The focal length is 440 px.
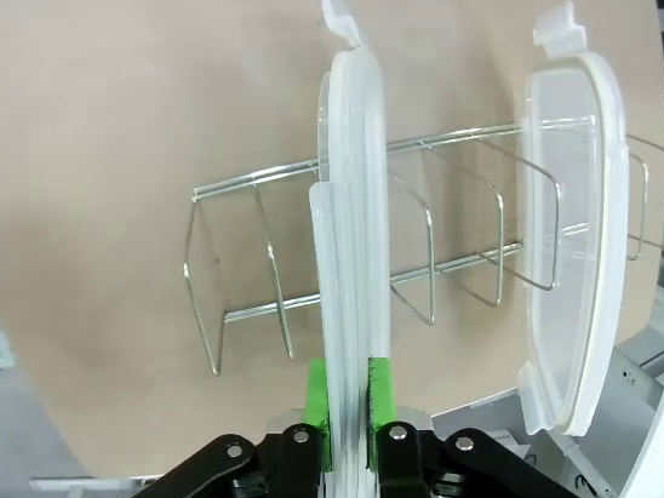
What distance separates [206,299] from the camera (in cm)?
28.7

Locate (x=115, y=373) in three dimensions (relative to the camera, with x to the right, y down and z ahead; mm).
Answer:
(-162, 94, 293)

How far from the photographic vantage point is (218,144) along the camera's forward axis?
0.256 m

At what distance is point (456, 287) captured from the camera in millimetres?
320

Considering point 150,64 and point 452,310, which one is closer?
point 150,64

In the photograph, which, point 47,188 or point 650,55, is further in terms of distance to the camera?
point 650,55

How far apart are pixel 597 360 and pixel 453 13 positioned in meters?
0.226

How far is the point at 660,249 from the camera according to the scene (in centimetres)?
36.2

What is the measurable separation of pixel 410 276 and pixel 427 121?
108 mm

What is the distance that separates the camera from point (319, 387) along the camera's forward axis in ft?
0.399

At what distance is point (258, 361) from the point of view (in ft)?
1.015

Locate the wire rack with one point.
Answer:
(274, 268)

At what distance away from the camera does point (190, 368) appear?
302 millimetres

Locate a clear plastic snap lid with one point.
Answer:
(349,193)

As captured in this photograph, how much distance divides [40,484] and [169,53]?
181.8 cm

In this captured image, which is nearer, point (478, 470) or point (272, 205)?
point (478, 470)

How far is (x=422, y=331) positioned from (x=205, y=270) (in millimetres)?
167

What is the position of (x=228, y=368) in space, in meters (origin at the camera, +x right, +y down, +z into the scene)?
(-0.076, 0.088, 0.307)

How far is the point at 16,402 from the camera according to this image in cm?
117.4
